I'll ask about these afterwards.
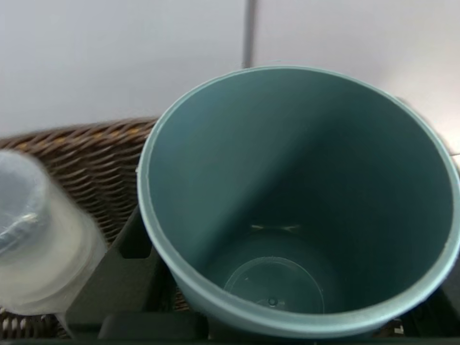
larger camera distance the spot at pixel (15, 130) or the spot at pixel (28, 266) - the spot at pixel (15, 130)
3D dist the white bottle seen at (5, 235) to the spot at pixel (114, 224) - 15 cm
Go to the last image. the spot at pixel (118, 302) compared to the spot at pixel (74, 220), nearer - the spot at pixel (118, 302)
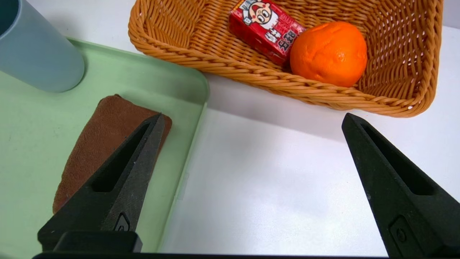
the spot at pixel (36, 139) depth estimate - 28 cm
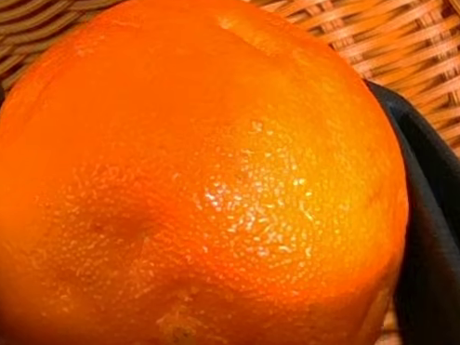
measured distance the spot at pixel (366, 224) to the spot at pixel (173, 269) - 3 cm
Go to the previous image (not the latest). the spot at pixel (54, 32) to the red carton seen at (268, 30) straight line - 24 cm
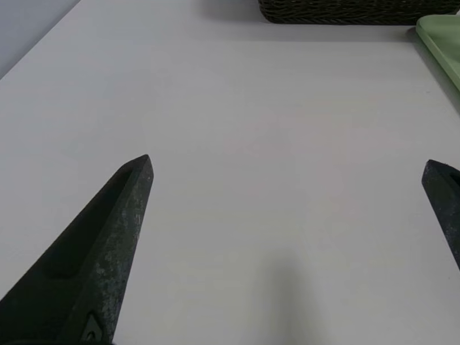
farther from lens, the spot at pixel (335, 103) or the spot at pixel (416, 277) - the spot at pixel (335, 103)
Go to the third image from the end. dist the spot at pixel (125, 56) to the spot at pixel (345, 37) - 27 cm
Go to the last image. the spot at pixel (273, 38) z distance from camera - 41 cm
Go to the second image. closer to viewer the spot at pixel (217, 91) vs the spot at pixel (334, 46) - the spot at pixel (334, 46)
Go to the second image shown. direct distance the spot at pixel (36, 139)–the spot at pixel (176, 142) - 17 cm
